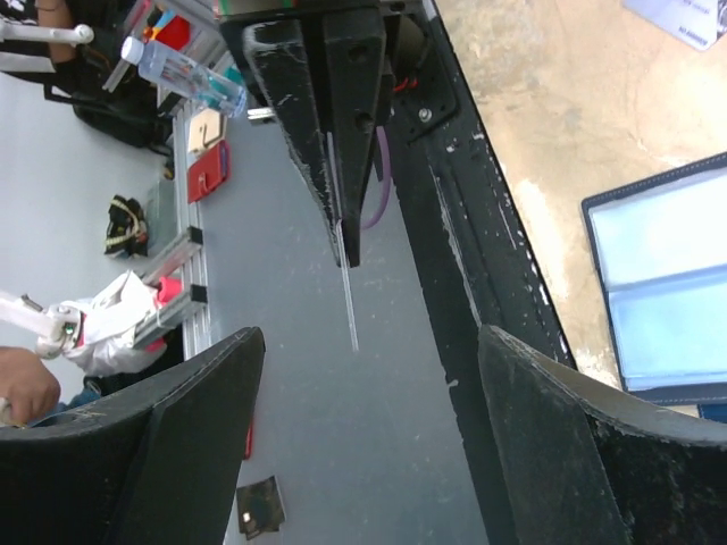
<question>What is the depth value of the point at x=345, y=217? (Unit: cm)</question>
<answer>roughly 22.2 cm</answer>
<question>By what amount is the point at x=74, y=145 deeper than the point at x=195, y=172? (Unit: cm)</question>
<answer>roughly 167.1 cm</answer>
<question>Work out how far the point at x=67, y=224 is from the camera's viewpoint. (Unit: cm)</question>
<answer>roughly 231.7 cm</answer>
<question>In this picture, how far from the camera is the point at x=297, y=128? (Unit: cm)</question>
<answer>roughly 19.1 cm</answer>
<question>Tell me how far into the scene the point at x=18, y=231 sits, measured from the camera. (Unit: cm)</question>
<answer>roughly 216.2 cm</answer>
